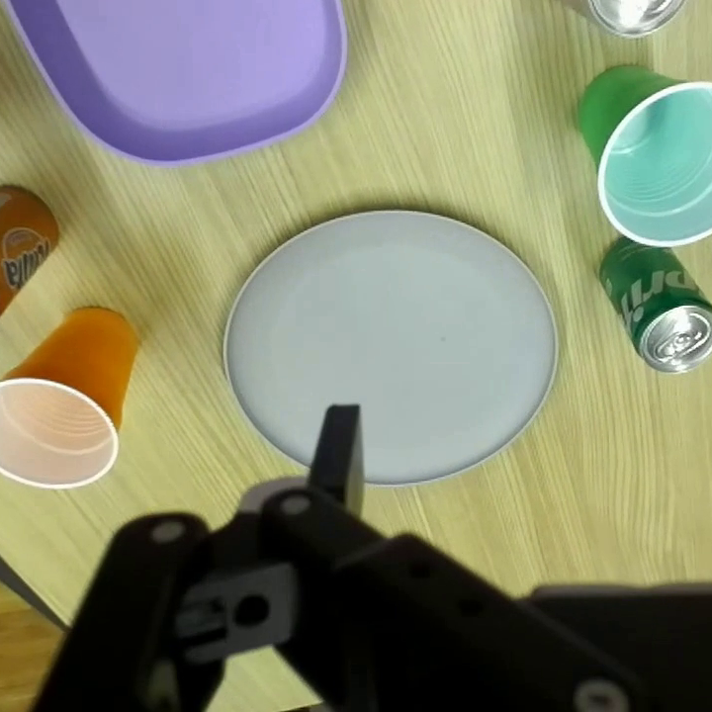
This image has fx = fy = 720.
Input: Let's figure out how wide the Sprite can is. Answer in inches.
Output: 2.1
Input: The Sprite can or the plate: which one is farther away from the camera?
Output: plate
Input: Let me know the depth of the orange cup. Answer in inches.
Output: 18.6
